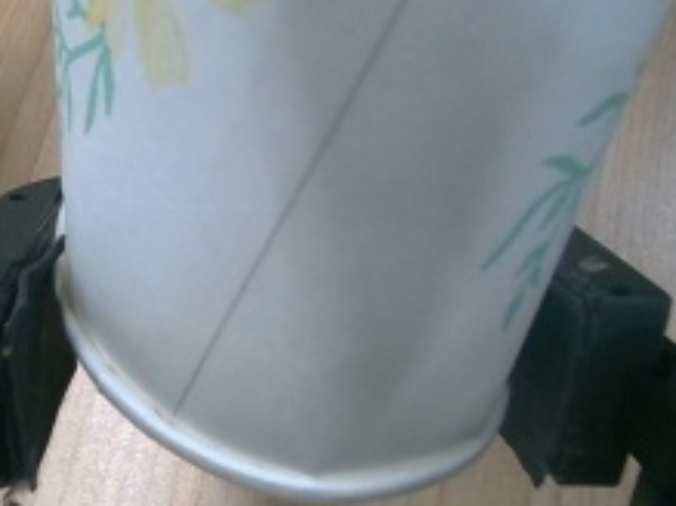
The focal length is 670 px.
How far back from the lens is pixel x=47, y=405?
About 70 mm from the camera.
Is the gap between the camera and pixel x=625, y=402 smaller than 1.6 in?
No
